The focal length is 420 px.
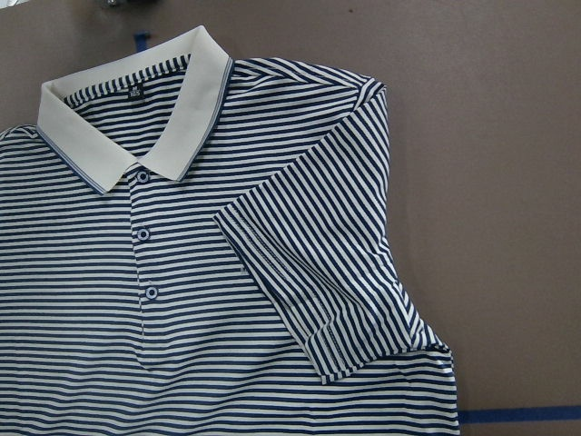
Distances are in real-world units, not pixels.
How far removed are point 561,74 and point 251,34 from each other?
0.243 m

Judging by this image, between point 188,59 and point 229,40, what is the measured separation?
39 mm

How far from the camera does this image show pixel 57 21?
392 millimetres

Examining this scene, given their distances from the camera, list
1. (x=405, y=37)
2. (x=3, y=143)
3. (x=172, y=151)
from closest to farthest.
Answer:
(x=405, y=37), (x=172, y=151), (x=3, y=143)

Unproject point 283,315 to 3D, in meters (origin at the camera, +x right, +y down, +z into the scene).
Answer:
(-0.006, 0.078, 0.332)

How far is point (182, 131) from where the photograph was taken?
35.8cm

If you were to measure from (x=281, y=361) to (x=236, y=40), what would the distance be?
270 millimetres

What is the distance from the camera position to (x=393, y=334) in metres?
0.304

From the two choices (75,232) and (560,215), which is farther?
(75,232)

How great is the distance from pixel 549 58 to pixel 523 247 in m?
0.142

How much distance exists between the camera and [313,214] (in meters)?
0.332

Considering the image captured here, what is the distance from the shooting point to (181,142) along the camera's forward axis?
357mm

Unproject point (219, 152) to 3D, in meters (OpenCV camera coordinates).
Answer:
(-0.061, -0.054, 0.354)

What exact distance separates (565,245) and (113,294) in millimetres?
358

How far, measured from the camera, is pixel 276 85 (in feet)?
1.118

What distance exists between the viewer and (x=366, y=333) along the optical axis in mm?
308

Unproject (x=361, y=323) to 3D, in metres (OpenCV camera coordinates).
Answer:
(0.051, 0.079, 0.308)

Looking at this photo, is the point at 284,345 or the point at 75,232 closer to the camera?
the point at 284,345

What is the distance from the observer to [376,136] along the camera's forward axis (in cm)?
31.9

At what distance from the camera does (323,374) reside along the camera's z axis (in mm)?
320

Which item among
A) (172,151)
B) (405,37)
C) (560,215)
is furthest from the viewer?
(172,151)

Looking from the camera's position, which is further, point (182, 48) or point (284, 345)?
point (182, 48)

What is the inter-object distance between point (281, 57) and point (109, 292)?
0.249 meters
